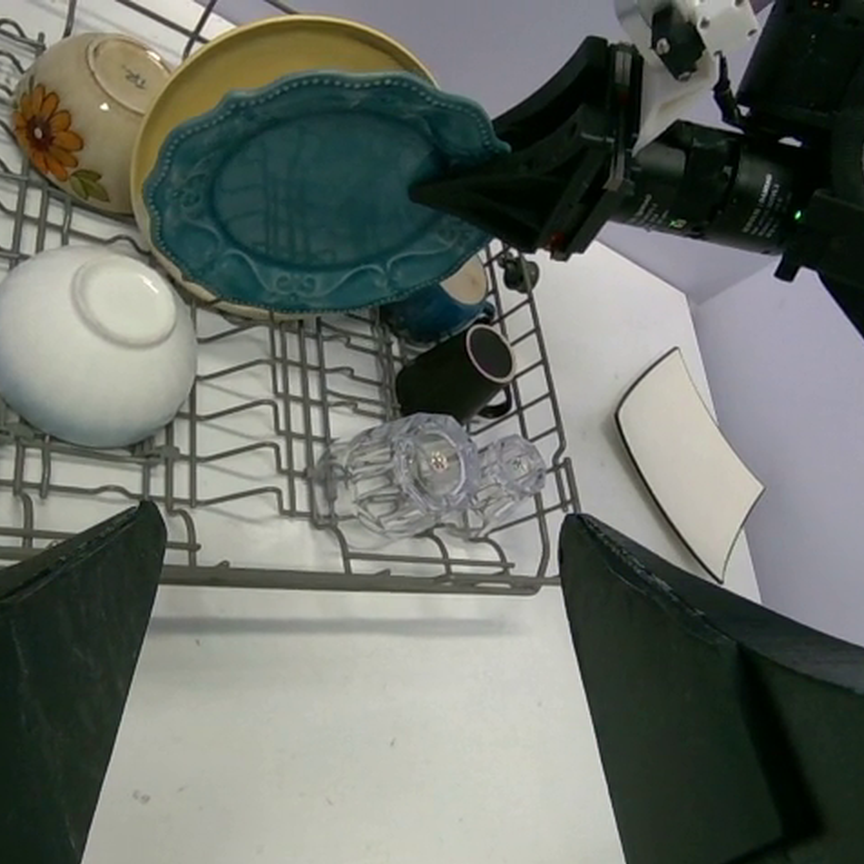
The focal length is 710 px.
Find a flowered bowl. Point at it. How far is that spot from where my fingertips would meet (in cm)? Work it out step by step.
Where the fingertips would meet: at (359, 524), depth ≈ 14.9 cm
Flowered bowl: at (86, 95), depth ≈ 41.9 cm
Forward = object depth - fingertip depth = 41.9 - 14.9 = 27.0 cm
Right of the fingertips ≈ -17.4 cm
Down from the fingertips ≈ -22.3 cm
Distance = √(forward² + right² + down²) = √(27.0² + (-17.4)² + (-22.3)²) = 39.1 cm
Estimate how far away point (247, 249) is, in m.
0.437
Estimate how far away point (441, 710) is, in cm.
49.7
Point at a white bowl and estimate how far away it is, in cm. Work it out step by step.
Position in the image: (86, 340)
Opposite edges: (51, 434), (127, 257)
Size in pixels = √((127 - 51)² + (434 - 257)²) = 193 px
Actual size ≈ 10.3 cm
Depth = focal length · actual size / size in pixels = 710 · 10.3 / 193 = 37.9 cm
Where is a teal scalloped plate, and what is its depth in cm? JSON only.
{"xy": [278, 204], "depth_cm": 40.8}
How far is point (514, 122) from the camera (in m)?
0.373
